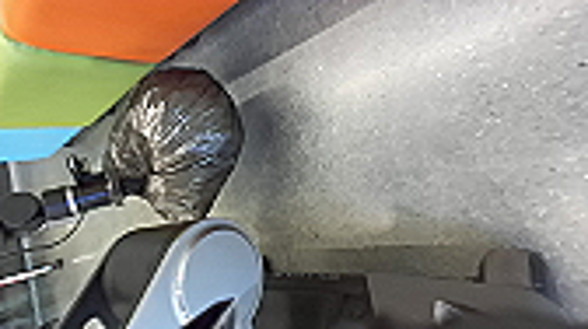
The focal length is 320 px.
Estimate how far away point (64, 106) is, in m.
1.00
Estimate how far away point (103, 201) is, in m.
0.62
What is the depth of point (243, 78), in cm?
81.9
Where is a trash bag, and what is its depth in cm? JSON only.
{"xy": [176, 134], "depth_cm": 58.3}
